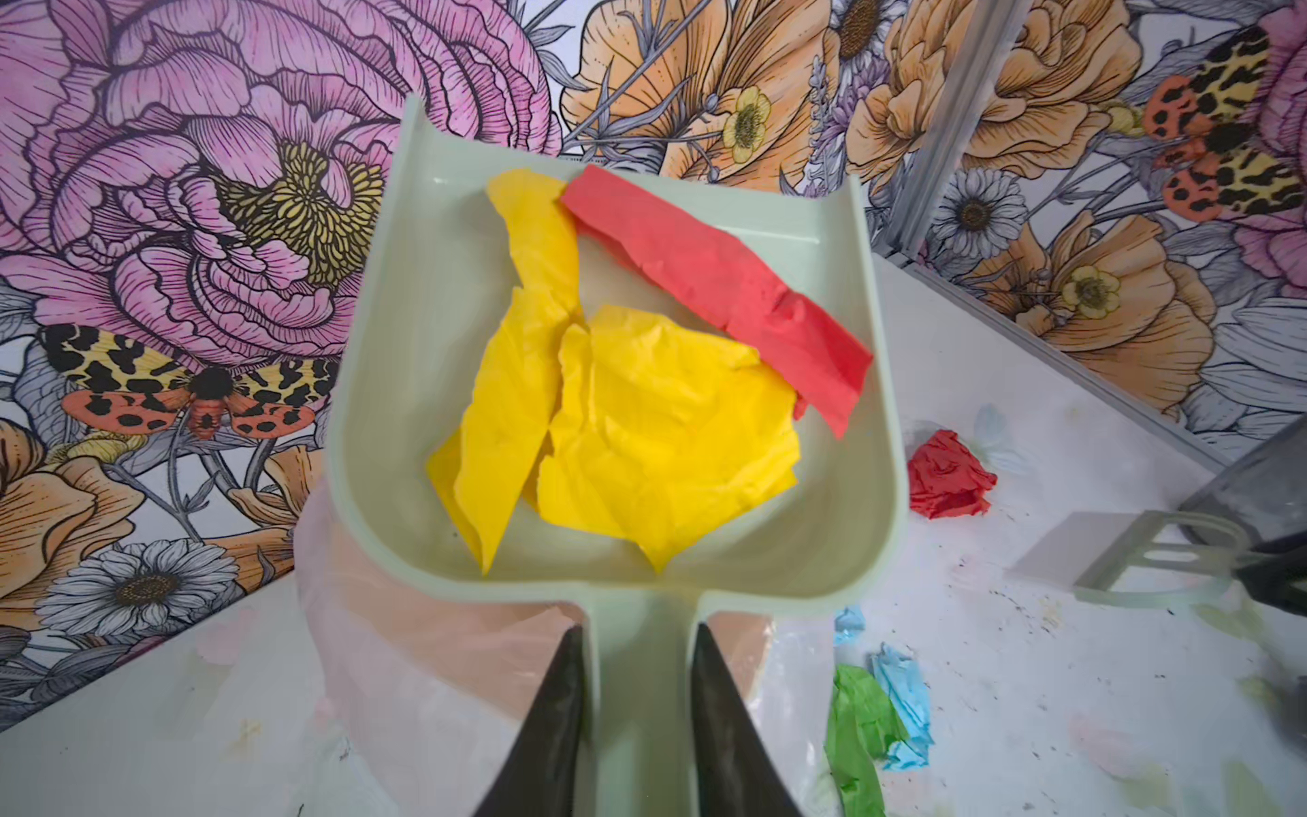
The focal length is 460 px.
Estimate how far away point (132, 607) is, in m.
0.42
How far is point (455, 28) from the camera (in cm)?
29.2
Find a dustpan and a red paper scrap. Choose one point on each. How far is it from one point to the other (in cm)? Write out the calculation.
Dustpan: at (792, 559), depth ~ 10.9 cm
Red paper scrap: at (683, 253), depth ~ 11.5 cm
Difference in the image plane ~ 7.4 cm
Depth difference = 11.5 - 10.9 = 0.6 cm
Straight-line distance = sqrt(difference in the image plane**2 + depth difference**2) = sqrt(7.4**2 + 0.6**2) = 7.4 cm
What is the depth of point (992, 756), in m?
0.35
